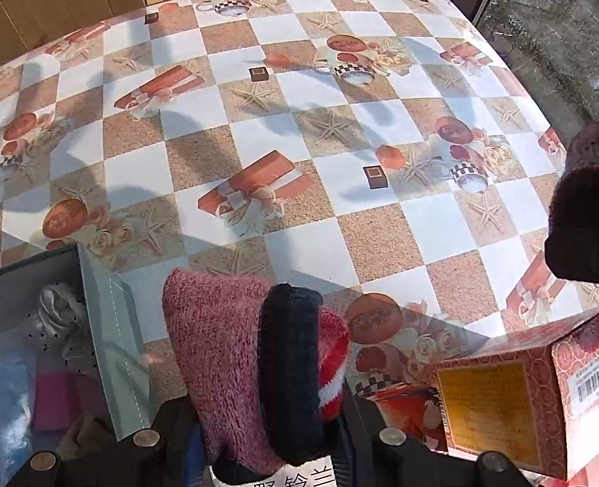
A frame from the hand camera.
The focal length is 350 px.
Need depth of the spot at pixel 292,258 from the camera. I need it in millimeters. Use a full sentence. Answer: Relative to the camera, the spot at pixel 292,258 sits at a depth of 294 mm.
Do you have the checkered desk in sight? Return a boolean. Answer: true
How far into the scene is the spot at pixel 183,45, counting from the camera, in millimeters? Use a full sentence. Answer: The distance from the camera to the spot at pixel 183,45 comes out to 381 mm.
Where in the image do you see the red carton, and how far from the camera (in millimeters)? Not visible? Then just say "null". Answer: 535,390, 142 mm
